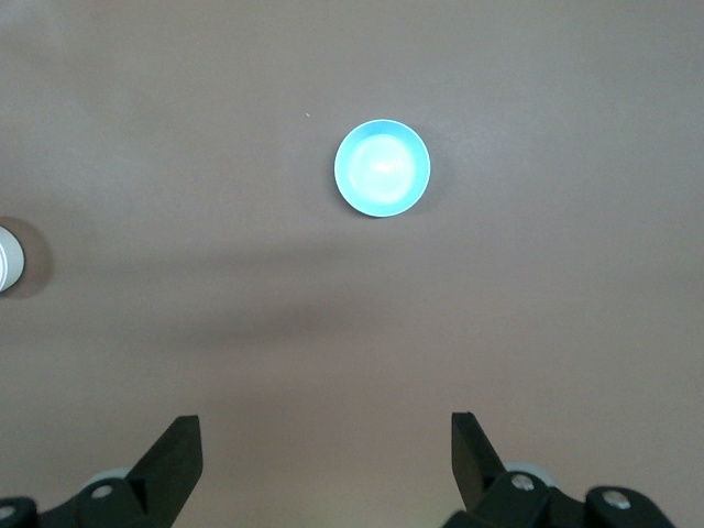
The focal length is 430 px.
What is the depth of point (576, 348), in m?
0.605
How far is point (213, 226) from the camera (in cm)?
59.8
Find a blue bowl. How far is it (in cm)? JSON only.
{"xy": [382, 160], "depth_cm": 57.1}
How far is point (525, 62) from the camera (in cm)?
54.2
